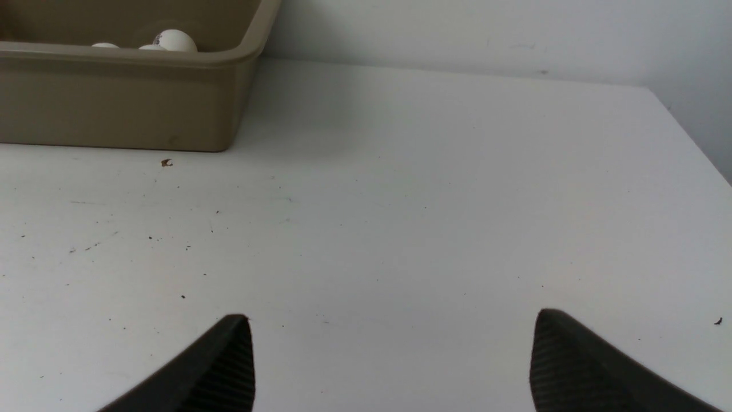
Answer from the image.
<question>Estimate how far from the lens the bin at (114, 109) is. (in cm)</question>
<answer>37.0 centimetres</answer>
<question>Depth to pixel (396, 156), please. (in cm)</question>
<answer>43.1 centimetres</answer>
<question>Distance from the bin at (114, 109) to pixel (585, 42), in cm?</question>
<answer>45.8 centimetres</answer>
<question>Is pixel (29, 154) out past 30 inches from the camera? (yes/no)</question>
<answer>no</answer>
